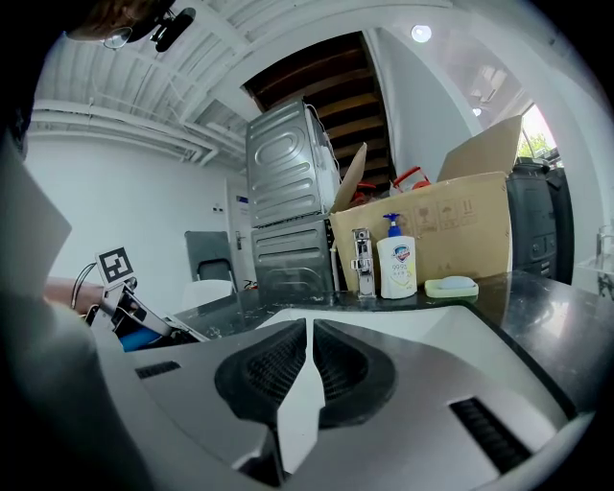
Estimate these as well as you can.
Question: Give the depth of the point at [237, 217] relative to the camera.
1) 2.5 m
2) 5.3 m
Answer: 1

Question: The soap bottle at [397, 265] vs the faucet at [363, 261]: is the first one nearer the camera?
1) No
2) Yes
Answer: 2

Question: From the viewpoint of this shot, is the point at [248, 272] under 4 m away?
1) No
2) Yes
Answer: 2

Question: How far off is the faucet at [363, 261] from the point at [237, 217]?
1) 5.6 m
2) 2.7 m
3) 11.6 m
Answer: 2

